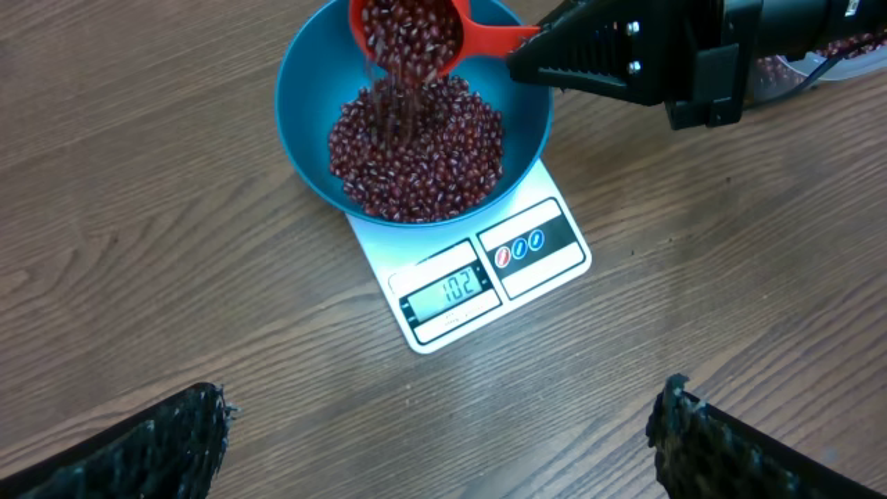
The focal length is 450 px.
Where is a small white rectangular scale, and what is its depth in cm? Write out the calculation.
Location: (466, 269)
Opposite edges: (381, 289), (562, 198)
Size in the image = √((562 - 381)² + (289 - 198)²) = 203 px
Real size ≈ 15.3 cm
Distance = focal length · real size / size in the image = 450 · 15.3 / 203 = 33.9 cm
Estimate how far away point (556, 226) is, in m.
0.342
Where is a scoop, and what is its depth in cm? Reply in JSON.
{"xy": [488, 40], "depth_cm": 23.6}
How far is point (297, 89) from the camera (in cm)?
28.8
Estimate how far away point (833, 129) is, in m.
0.386
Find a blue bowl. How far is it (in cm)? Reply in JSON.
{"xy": [322, 78], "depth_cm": 30.9}
